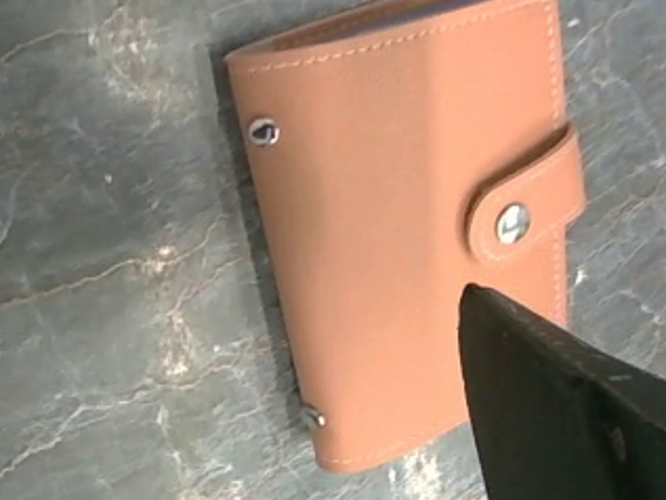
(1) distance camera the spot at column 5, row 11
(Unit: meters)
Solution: The camera is 0.15 meters from the spot at column 5, row 11.
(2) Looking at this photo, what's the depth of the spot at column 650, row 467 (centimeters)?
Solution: Maybe 9 centimeters.
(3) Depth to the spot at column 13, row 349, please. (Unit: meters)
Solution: 0.17 meters from the camera.
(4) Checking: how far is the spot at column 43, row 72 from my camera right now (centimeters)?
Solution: Looks like 15 centimeters.
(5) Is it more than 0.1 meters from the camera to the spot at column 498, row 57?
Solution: yes
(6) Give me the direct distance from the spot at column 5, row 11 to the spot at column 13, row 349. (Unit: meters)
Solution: Just about 0.07 meters.
